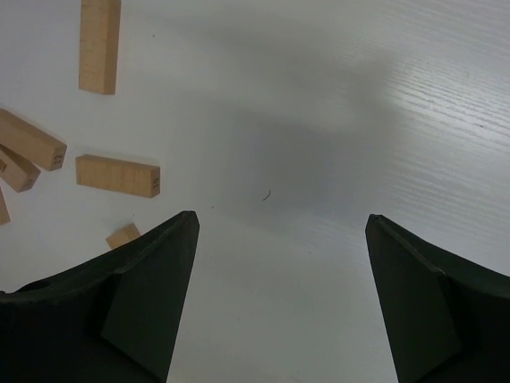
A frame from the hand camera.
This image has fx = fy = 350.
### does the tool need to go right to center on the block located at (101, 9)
No.

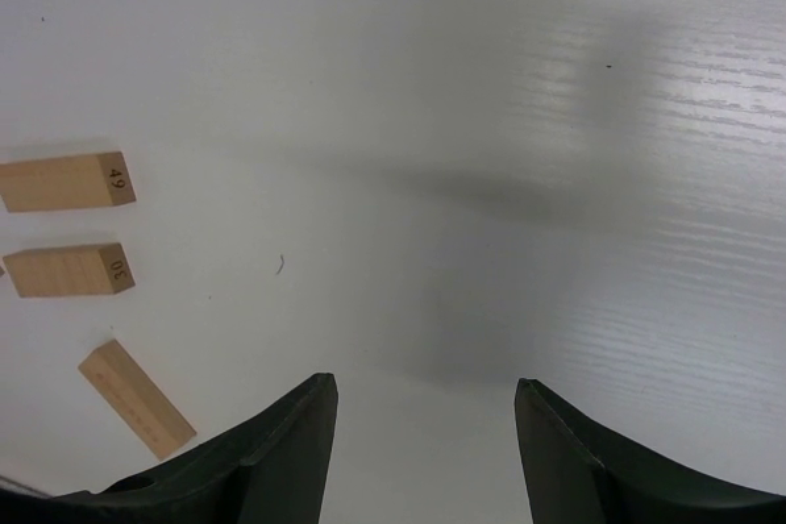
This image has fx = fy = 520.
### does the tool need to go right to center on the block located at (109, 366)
No.

